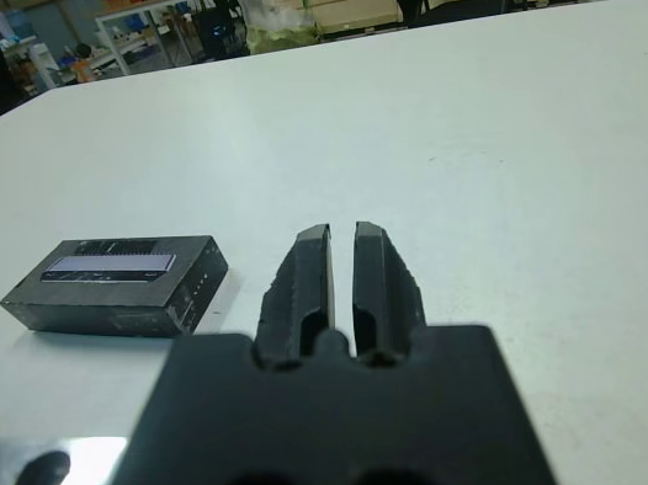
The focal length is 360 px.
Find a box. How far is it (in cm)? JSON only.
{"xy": [120, 297], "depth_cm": 18.9}
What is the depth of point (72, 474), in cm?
14.7
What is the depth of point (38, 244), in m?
0.297
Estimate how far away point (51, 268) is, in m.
0.221
